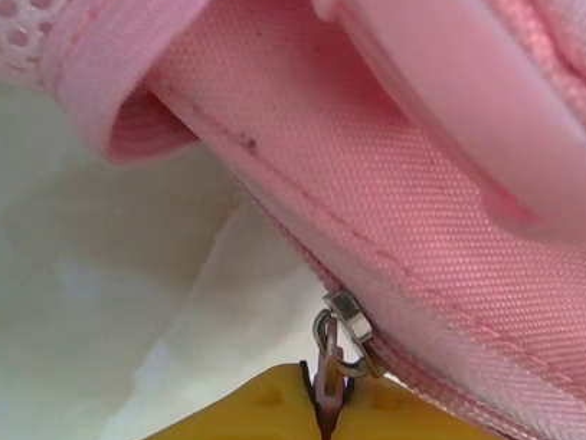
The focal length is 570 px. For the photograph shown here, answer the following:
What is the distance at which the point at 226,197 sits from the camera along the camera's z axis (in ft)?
0.37

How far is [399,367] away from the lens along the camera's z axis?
81 millimetres

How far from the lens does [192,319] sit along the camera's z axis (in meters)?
0.12

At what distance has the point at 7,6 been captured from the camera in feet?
0.20

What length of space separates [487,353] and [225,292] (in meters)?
0.06

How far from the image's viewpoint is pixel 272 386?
0.09 meters

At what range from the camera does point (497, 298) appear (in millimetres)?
69

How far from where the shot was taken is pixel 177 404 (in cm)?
11.9

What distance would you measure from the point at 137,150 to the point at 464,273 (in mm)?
47

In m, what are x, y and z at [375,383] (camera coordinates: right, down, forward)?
(0.013, 0.025, 0.087)

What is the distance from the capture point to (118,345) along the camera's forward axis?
116 mm

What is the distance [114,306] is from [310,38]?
0.239ft

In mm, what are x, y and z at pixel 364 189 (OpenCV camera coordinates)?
(9, -4, 67)

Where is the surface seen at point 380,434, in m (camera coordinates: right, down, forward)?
(0.011, 0.027, 0.072)

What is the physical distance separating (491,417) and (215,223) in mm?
62

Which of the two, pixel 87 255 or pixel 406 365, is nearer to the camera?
pixel 406 365

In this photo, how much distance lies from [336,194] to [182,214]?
5.3 centimetres

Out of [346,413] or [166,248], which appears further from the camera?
[166,248]

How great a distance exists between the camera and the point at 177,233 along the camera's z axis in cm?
11.3

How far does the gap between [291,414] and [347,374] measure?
12 mm
